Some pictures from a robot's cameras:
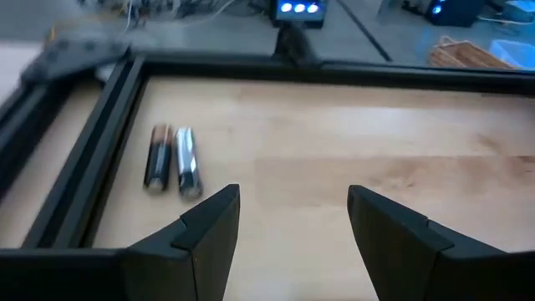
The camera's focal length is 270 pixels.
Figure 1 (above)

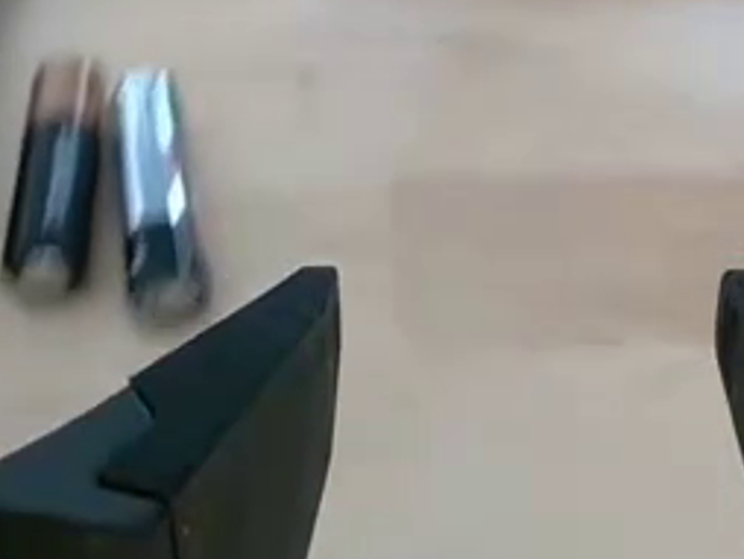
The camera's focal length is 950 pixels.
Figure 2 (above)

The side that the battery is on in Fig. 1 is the left.
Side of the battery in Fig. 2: left.
